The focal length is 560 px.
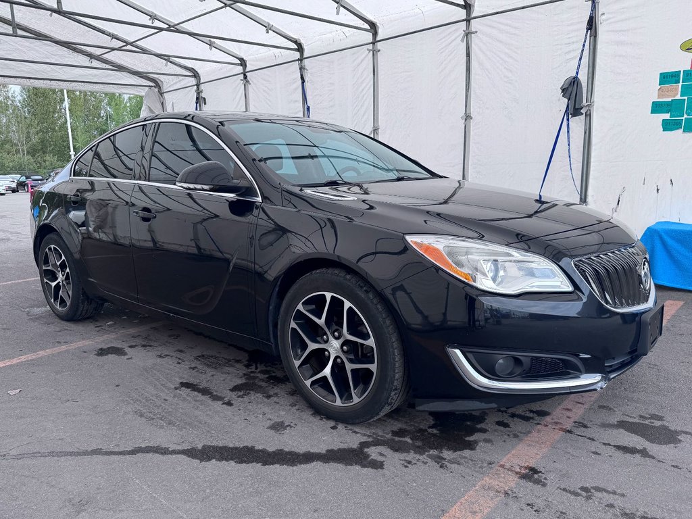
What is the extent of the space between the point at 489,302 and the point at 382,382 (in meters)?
0.58

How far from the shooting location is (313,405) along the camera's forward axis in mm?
2668

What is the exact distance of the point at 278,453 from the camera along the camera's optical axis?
2.35 metres

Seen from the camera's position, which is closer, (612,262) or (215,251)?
(612,262)

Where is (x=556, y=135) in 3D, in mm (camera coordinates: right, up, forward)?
(2435, 1434, 6473)

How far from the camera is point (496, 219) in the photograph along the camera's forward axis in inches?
95.3

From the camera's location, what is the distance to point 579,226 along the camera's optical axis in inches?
100

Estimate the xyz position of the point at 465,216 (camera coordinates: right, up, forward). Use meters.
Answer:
(0.52, 0.18, 2.41)

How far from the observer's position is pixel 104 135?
4.14 metres

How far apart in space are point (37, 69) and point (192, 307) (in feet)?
37.8

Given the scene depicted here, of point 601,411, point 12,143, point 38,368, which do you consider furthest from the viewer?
point 12,143

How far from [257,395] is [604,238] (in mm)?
1868

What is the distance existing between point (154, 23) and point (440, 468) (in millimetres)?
9618

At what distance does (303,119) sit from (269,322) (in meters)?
1.60

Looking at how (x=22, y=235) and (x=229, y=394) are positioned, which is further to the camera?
(x=22, y=235)

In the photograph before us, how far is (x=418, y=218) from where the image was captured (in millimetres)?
2377

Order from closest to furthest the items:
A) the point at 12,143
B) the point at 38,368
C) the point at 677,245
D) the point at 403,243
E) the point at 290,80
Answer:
the point at 403,243, the point at 38,368, the point at 677,245, the point at 290,80, the point at 12,143

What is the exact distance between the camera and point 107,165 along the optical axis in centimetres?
392

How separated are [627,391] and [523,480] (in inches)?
45.4

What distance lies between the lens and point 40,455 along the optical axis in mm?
2363

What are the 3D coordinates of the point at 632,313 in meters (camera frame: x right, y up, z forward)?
(1.19, -0.22, 2.32)

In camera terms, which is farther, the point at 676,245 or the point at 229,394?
the point at 676,245

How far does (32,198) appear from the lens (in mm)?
4762
